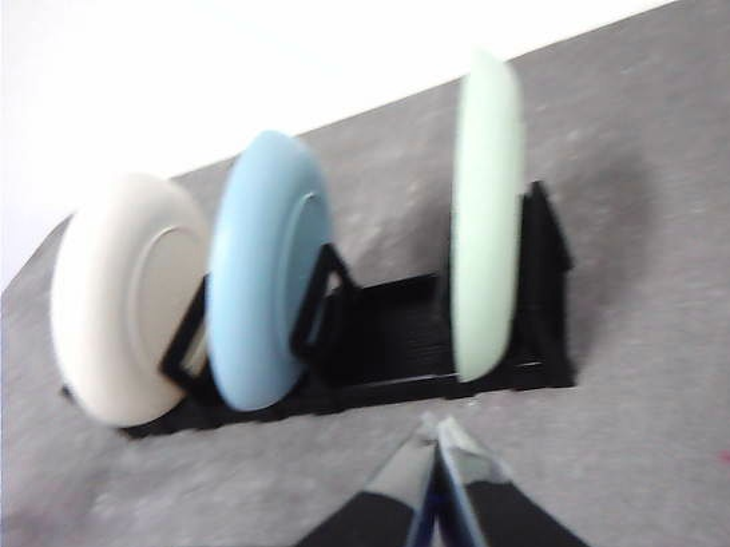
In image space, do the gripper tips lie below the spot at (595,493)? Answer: No.
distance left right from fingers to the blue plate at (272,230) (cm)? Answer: Roughly 9.7cm left.
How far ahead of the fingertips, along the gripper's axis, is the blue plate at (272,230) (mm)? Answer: It's 232mm.
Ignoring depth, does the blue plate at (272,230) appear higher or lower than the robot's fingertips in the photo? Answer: In the photo, the blue plate at (272,230) appears higher than the robot's fingertips.
